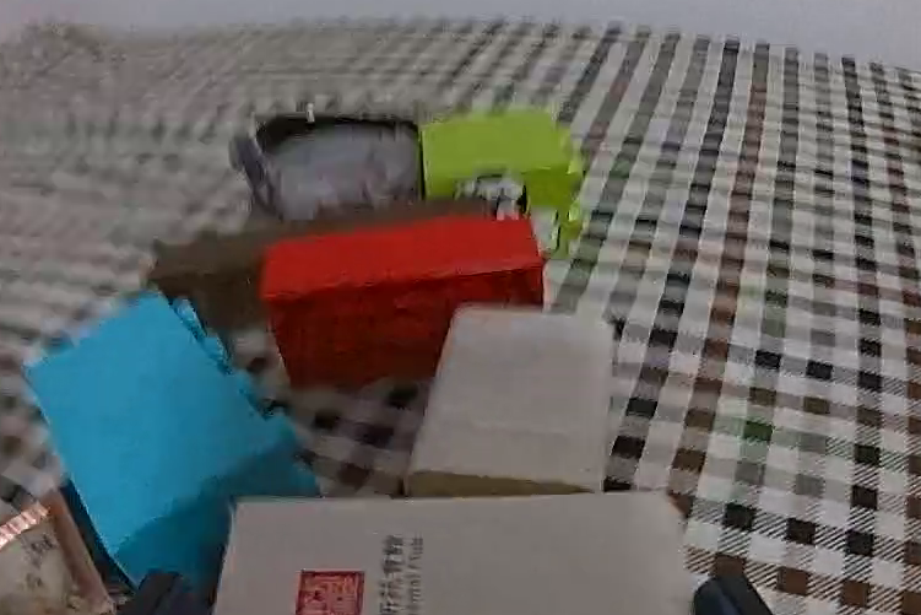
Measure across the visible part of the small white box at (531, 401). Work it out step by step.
Physical size ≈ 3.6 cm
Edge pixels: (425, 399), (609, 404)
Size in pixels = √((609 − 425)² + (404 − 399)²) = 184 px
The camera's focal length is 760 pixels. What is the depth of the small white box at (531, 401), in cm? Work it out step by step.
Depth = focal length × physical size / size in pixels = 760 × 3.6 / 184 = 14.9 cm
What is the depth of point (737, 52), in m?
0.297
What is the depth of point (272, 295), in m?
0.159
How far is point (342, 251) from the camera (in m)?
0.166
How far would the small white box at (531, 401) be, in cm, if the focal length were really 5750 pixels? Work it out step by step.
Depth = focal length × physical size / size in pixels = 5750 × 3.6 / 184 = 112.5 cm
